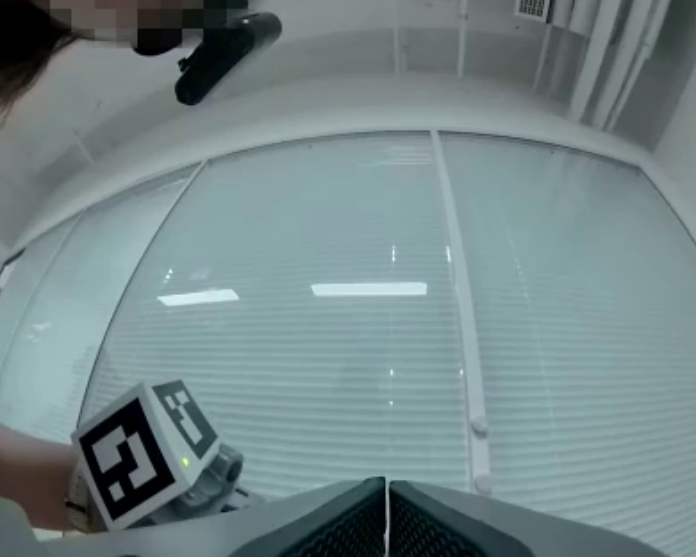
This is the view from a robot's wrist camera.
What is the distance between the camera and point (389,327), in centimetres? ~56.8 centimeters.
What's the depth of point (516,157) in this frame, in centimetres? ~93.9 centimeters.
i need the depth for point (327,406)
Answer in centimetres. ~48.2 centimeters.
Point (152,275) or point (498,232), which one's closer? Point (498,232).
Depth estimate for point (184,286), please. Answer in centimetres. ~77.4 centimeters.
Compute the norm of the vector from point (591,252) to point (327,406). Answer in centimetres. ~82.3 centimeters.
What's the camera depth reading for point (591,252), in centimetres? ~60.5 centimeters.
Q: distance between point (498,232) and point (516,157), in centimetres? ~49.4 centimeters.
